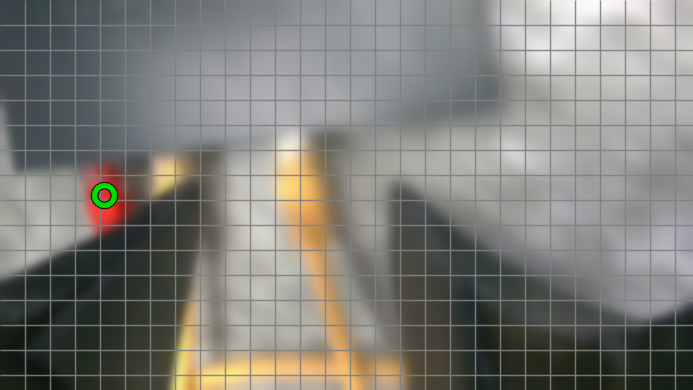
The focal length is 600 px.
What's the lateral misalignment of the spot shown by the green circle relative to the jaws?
left 6.5 cm
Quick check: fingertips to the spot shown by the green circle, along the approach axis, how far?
roughly 2.8 cm
